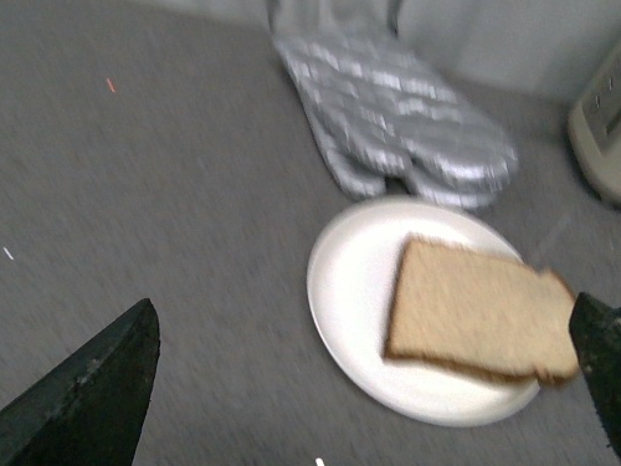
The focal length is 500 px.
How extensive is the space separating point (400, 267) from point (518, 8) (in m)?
0.352

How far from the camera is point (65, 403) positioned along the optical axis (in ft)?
0.231

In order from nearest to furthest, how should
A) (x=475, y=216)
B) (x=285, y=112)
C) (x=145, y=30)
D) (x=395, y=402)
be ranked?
(x=395, y=402)
(x=475, y=216)
(x=285, y=112)
(x=145, y=30)

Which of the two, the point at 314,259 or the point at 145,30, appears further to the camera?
the point at 145,30

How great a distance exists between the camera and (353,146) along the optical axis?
0.438 m

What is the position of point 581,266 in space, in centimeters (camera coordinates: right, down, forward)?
(24.6, 3.0, 44.5)

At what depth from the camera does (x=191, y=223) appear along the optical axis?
40.4 centimetres

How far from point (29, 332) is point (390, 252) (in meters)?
0.272

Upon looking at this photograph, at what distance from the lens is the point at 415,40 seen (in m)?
0.587

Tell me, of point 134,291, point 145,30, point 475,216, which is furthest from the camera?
point 145,30

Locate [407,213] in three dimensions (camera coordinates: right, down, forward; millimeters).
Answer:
(86, -18, 436)

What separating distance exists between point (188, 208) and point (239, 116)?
13.5cm

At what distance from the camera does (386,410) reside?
0.331 metres

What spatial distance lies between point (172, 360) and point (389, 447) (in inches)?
5.93

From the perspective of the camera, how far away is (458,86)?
0.603 meters

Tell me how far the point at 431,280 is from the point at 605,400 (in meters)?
0.301

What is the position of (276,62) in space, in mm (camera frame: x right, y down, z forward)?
(-40, -198, 573)

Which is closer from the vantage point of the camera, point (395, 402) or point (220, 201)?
point (395, 402)

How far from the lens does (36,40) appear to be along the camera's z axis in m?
0.529

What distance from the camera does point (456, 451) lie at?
0.321 m

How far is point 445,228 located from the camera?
1.434 feet

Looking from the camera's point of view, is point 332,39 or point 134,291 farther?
point 332,39

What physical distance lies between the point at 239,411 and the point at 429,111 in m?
0.335
